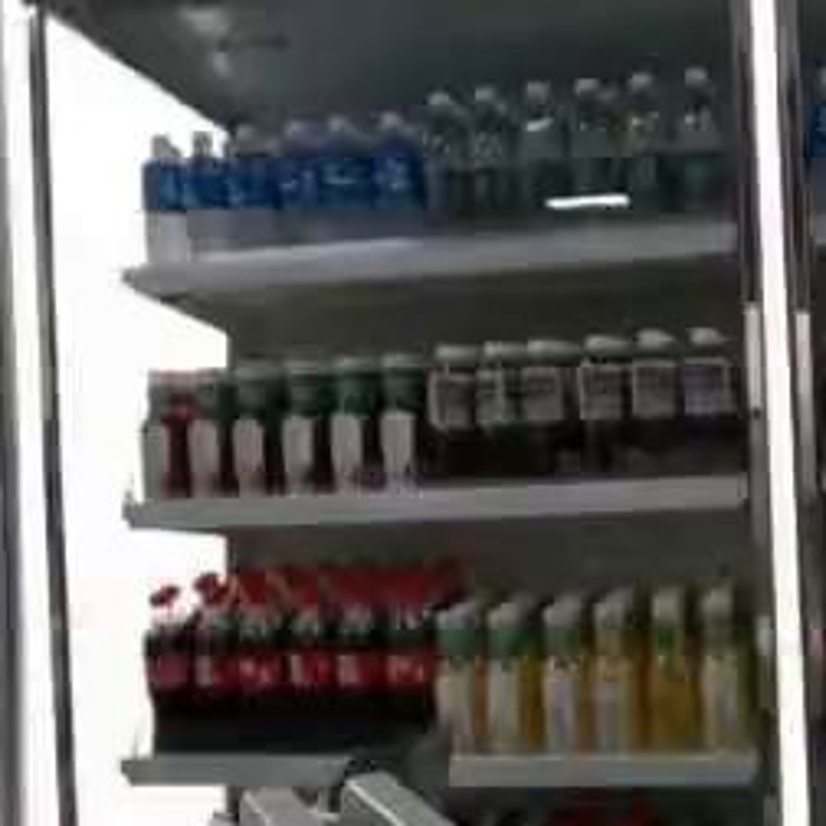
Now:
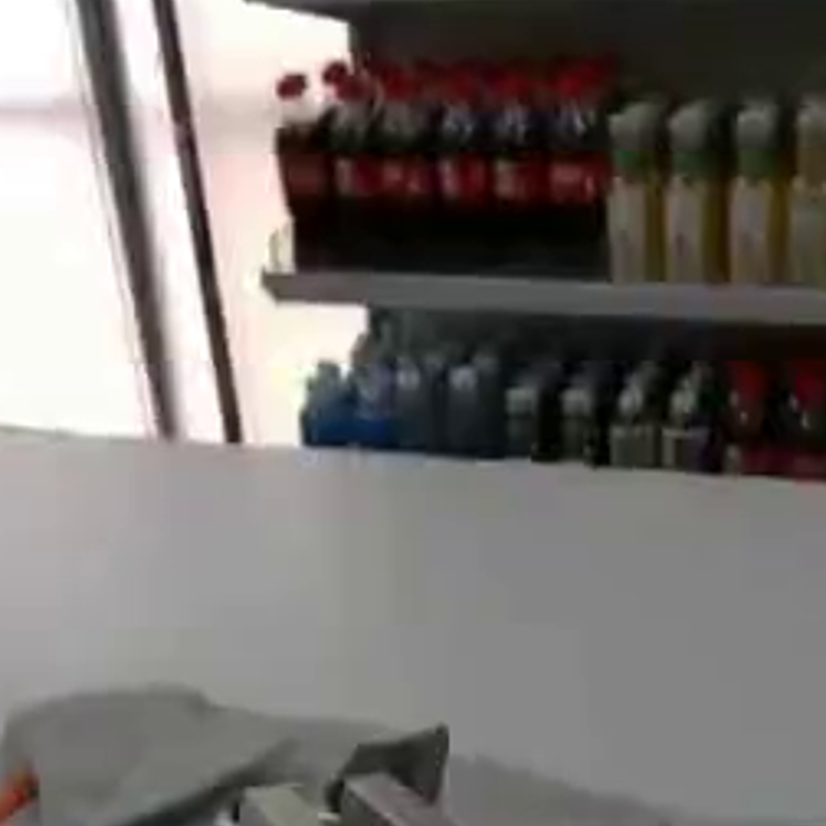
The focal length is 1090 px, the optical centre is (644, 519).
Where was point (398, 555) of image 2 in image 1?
out of view
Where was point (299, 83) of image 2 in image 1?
[172, 593]
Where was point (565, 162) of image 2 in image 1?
[399, 652]
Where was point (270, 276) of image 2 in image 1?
[128, 763]
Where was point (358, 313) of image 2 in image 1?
[214, 794]
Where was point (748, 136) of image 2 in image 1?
[556, 625]
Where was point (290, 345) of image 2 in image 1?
out of view
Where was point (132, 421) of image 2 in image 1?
out of view
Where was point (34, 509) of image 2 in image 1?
out of view
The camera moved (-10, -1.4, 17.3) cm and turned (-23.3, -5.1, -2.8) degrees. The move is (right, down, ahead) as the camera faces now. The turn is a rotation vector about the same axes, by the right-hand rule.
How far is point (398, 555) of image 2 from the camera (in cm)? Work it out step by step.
Match in image 1: out of view, so can't triangulate
Estimated depth ≈ 49.5 cm
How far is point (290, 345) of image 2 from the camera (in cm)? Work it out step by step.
Match in image 1: out of view, so can't triangulate
Estimated depth ≈ 217.7 cm
